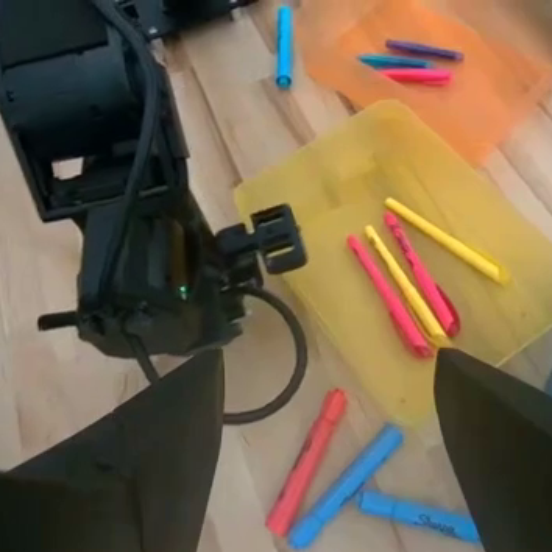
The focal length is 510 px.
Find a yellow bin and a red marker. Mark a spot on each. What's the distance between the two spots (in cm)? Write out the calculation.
Yellow bin: at (381, 158), depth: about 52.6 cm
Red marker: at (318, 435), depth: about 41.0 cm
Gap across the image: about 26.4 cm
Depth gap = 52.6 - 41.0 = 11.6 cm
Total distance = sqrt(gap across the image^2 + depth gap^2) = sqrt(26.4^2 + 11.6^2) = 28.8 cm
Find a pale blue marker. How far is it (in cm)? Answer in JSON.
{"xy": [287, 77], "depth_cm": 57.8}
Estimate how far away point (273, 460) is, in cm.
41.9
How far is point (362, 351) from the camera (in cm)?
44.8
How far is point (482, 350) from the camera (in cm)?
43.6
